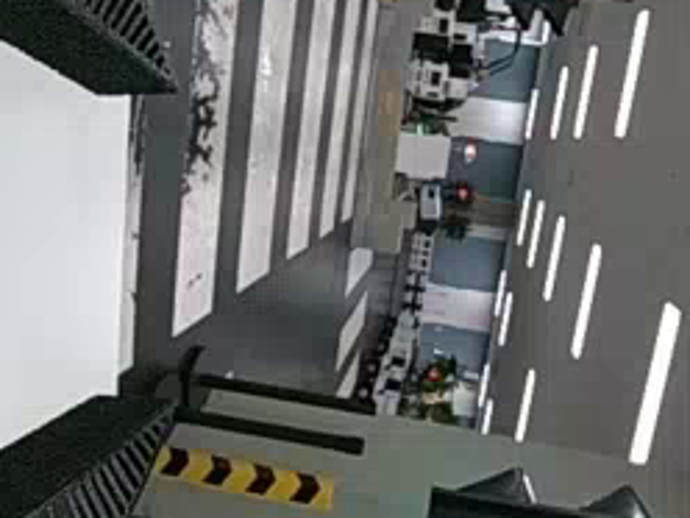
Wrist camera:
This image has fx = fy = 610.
Q: How far away does pixel (435,246) sit from the point where this was shot? (in metres)
A: 13.90m.
Q: Find the depth of pixel (321,51). (in metres)
A: 4.20m.
Q: Determine whether pixel (179,516) is located at a distance greater than 1.9m from the camera.
A: Yes.
Q: From where this photo was taken, how far away is pixel (218,279)? (in metres)
A: 3.09m.
Q: Pixel (321,51) from pixel (179,516), distance? (in metres)
A: 3.04m.
Q: I need the actual distance from pixel (438,508) to pixel (218,279), not the on-screen one. (in metres)
A: 1.74m.
Q: From the camera's point of view, is pixel (134,268) or pixel (204,171) farther away?
A: Pixel (204,171).
